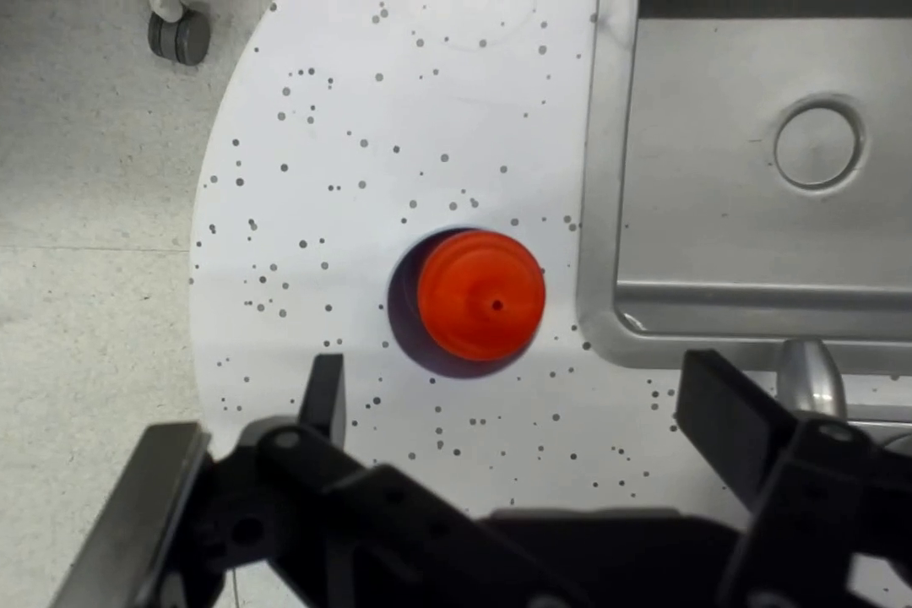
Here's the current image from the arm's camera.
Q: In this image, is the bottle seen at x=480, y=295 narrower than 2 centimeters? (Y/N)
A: N
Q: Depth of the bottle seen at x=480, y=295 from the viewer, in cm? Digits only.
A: 15.5
